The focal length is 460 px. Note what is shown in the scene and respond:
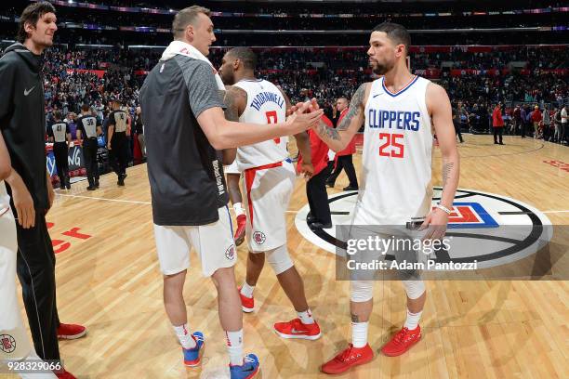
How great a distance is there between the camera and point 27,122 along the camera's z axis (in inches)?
90.1

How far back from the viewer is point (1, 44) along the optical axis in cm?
2216

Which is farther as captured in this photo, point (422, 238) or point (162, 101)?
point (422, 238)

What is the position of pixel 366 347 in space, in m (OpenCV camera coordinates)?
(0.48, 0.93, 2.71)

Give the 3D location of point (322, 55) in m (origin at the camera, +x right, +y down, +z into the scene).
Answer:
(3.16, -11.26, 38.50)

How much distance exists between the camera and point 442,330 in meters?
3.10

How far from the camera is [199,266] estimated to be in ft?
14.4

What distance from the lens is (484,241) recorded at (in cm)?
480

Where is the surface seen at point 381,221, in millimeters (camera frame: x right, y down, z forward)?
(549, 181, 2594)

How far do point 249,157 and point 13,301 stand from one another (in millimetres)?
1515

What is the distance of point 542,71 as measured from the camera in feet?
102

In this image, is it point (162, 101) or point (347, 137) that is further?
point (347, 137)

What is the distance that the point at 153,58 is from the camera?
34469 mm

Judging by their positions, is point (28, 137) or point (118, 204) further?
point (118, 204)

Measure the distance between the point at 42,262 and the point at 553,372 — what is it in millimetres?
2832

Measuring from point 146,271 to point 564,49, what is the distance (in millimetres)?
38094

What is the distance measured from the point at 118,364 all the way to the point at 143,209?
4.08 meters

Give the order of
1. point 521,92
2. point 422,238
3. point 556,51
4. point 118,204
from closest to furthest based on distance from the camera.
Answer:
point 422,238, point 118,204, point 521,92, point 556,51

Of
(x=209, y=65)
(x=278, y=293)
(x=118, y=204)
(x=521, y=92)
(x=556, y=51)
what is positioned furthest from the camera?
(x=556, y=51)

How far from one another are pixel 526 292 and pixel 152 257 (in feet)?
11.3

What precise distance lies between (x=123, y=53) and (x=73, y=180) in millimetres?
26266

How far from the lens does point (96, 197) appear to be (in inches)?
295

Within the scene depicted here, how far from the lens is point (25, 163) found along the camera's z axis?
2.32 metres
